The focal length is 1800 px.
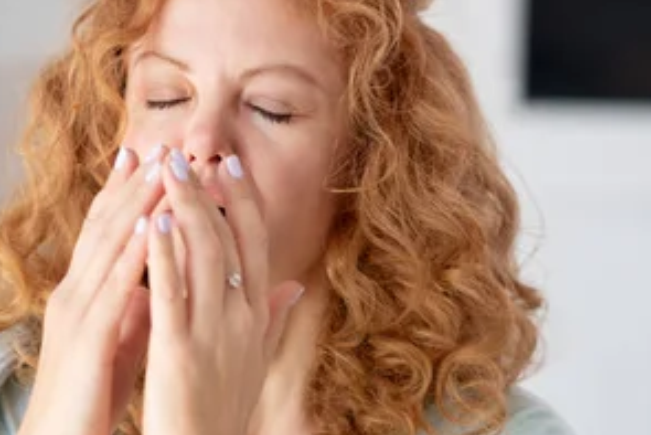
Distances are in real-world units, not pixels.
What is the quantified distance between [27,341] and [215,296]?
28cm

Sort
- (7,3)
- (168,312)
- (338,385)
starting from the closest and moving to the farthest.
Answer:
(168,312)
(338,385)
(7,3)

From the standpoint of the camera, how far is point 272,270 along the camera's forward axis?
4.78ft

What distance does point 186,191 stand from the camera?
125 cm

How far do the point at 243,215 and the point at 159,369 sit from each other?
0.13 m

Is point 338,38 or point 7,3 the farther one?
point 7,3

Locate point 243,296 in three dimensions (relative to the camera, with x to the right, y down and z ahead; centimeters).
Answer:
(-6, 6, 128)

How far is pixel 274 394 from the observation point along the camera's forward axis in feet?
4.94

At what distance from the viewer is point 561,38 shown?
428 cm

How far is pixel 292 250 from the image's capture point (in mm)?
1446

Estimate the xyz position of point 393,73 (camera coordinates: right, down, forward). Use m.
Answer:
(0.06, -0.12, 1.47)

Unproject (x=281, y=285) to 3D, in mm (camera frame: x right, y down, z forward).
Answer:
(-34, 52, 1370)

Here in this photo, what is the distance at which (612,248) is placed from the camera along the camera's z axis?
4219 millimetres

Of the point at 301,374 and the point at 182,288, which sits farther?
the point at 301,374

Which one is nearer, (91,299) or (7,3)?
(91,299)

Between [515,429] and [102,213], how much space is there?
39 cm

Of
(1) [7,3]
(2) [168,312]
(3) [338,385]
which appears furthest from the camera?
(1) [7,3]

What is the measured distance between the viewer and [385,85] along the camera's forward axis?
4.79 feet

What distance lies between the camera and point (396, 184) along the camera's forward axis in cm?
145

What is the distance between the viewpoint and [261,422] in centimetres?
150

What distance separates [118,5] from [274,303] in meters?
0.30

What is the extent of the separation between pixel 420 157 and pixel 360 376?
0.61 ft

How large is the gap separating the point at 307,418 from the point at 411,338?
0.36 ft
